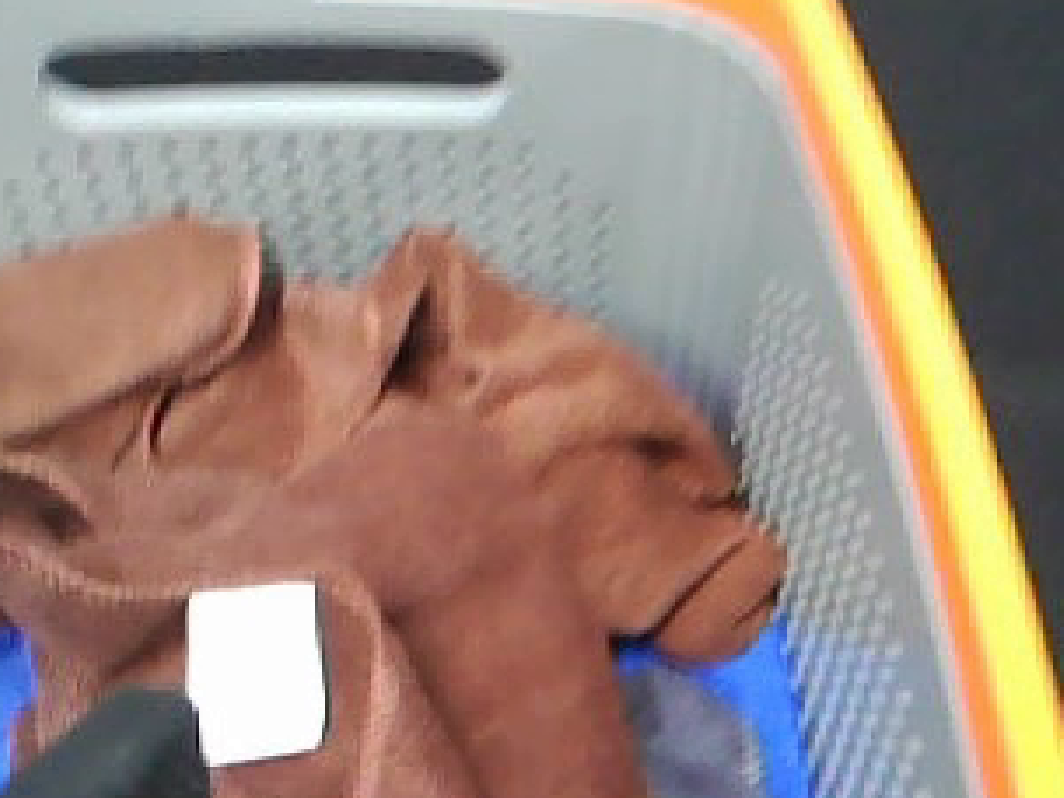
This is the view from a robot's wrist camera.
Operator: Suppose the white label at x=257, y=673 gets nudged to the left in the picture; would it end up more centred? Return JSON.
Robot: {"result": "no"}
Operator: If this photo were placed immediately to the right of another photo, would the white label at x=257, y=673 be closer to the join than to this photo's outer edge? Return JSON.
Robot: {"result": "yes"}
